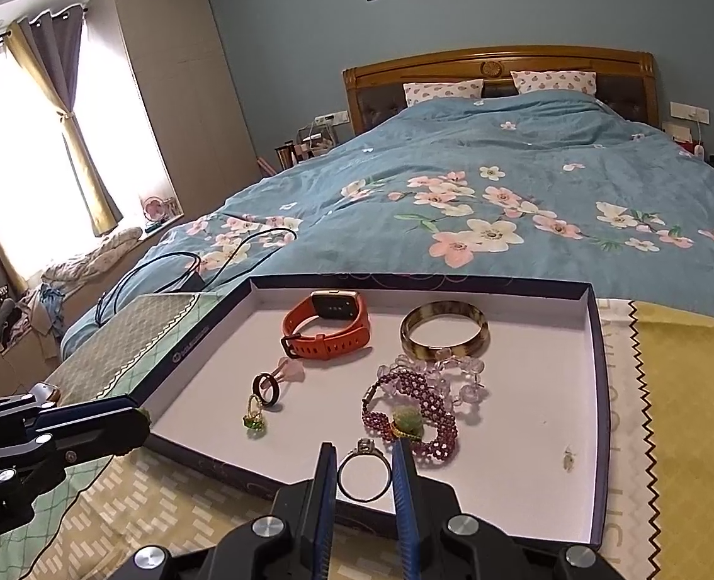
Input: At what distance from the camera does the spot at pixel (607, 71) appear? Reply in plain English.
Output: The camera is 144 centimetres from the spot at pixel (607, 71).
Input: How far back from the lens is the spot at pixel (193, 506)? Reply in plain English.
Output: Approximately 19 centimetres.
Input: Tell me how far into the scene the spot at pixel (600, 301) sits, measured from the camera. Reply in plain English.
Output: It's roughly 25 centimetres from the lens.
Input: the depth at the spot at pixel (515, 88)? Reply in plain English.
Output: 171 centimetres or so.
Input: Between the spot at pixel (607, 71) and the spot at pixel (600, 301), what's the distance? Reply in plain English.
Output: approx 199 centimetres
